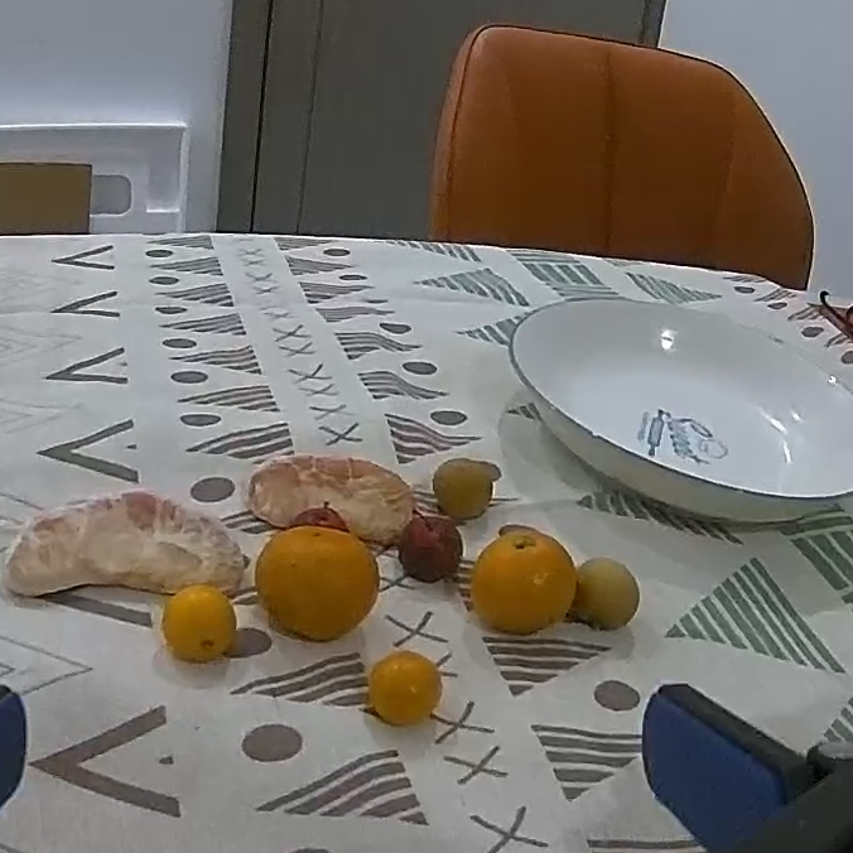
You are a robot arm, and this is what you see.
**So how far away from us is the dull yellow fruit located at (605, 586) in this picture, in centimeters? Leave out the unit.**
34.1

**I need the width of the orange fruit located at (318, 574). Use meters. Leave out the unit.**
0.043

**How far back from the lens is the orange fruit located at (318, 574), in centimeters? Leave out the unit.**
31.7

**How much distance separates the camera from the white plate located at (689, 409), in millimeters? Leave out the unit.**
503

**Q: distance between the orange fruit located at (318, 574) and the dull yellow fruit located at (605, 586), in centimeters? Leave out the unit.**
11.0

